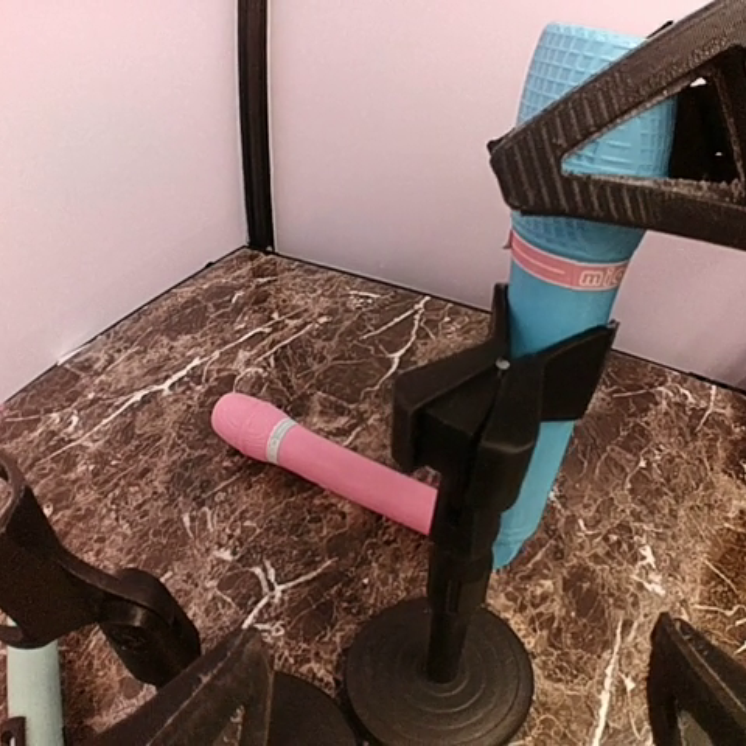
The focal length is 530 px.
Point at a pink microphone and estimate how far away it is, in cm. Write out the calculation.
Pixel: (247, 423)
Edge pixels: (315, 482), (334, 443)
Size in pixels = √((334 − 315)² + (482 − 443)²) = 43 px
Actual size ≈ 3.2 cm
Distance from the camera = focal length × actual size / size in pixels = 530 × 3.2 / 43 = 39.4 cm
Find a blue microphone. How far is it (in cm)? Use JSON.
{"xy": [569, 263], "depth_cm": 13.5}
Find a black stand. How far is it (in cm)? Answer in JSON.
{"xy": [437, 669], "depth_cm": 24.4}
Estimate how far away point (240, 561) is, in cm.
32.7
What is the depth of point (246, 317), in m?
0.563
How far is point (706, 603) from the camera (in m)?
0.321
